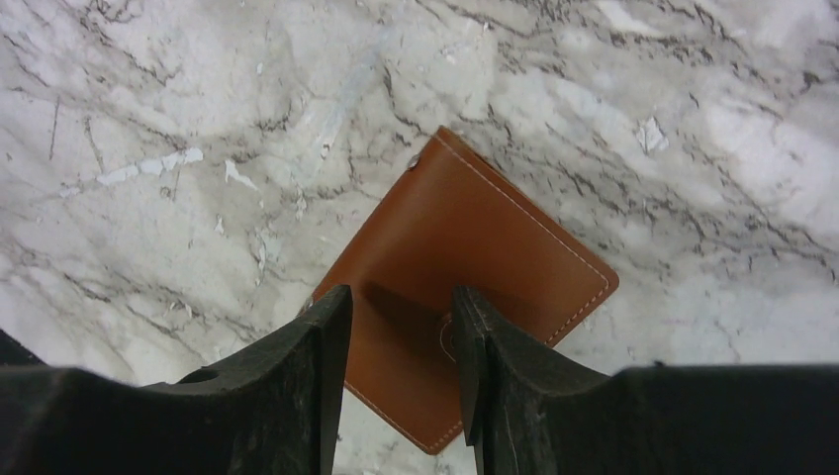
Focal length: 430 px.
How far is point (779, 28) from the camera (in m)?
0.121
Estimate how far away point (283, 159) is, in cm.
17.3
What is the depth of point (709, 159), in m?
0.134
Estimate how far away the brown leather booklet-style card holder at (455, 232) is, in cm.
16.4
